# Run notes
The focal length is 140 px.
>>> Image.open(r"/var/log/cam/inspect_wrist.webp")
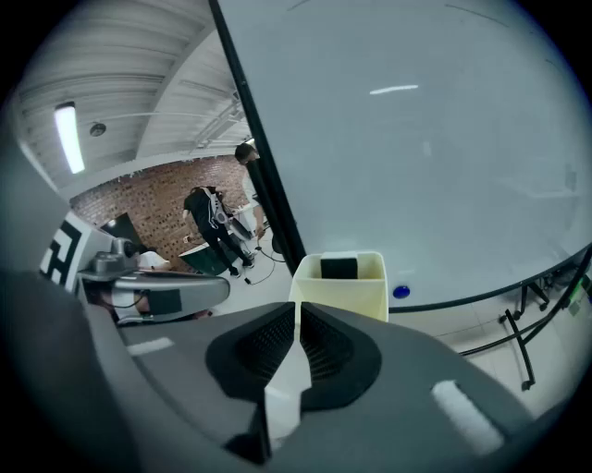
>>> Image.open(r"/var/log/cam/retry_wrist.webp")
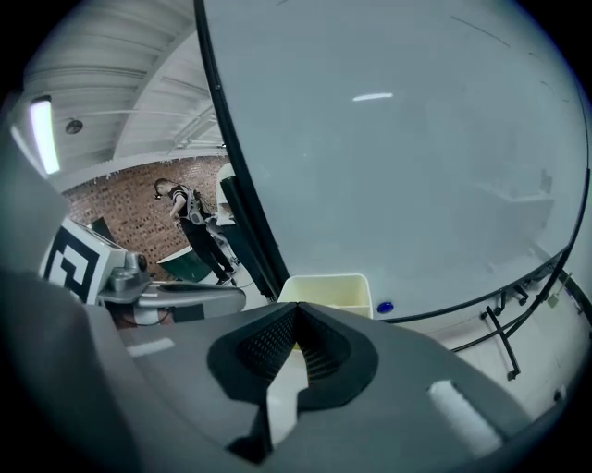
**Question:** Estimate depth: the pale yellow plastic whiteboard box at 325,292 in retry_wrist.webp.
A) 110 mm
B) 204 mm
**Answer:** B

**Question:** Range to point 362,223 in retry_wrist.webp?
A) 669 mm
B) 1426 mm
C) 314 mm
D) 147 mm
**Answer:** D

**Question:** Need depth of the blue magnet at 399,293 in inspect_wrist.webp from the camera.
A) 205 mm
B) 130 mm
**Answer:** A

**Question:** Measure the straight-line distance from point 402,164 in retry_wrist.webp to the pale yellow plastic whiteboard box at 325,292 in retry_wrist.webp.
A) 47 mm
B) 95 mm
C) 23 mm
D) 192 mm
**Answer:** D

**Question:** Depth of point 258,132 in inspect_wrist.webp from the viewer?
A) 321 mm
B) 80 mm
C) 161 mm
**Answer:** C

